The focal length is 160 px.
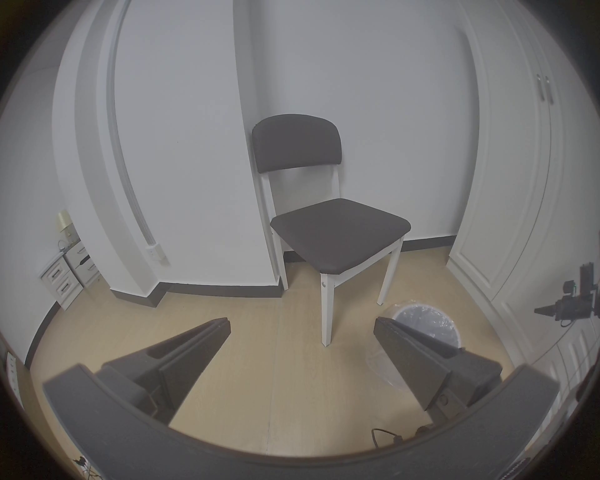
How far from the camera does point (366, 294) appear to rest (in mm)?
771

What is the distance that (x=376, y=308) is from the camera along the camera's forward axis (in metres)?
0.690

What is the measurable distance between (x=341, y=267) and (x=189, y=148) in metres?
0.626

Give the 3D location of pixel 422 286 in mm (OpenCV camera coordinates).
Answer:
(680, 257, 749)

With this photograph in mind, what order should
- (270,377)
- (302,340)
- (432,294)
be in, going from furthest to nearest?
(432,294), (302,340), (270,377)

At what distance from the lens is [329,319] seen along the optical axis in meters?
0.468

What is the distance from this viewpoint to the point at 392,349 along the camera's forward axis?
0.063 m

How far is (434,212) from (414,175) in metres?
0.323

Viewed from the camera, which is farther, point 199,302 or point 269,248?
point 199,302

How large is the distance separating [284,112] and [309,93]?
148 mm

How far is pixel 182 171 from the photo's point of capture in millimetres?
498

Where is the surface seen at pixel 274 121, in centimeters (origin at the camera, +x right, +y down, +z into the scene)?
(-8.9, -41.4, 48.4)

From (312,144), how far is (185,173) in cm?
50.1

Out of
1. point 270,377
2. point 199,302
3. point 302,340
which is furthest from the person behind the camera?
point 199,302

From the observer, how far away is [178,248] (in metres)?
0.684

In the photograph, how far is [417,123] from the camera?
60.8 cm

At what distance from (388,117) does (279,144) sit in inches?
22.81

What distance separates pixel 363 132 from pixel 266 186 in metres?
0.547

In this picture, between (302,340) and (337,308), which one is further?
(337,308)

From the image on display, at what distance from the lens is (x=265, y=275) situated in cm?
74.3

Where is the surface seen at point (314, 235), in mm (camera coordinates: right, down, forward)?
(41, -13, 456)

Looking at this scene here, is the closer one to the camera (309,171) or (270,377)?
(270,377)

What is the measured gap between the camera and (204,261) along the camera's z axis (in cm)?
71.6
